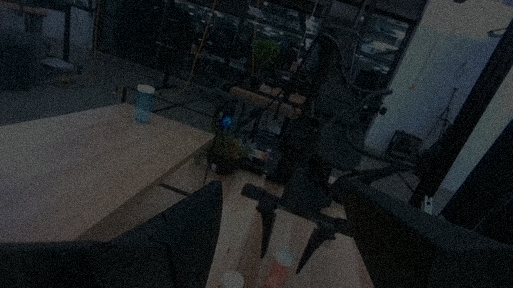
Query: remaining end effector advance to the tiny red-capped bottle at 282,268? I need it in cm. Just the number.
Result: 19.6
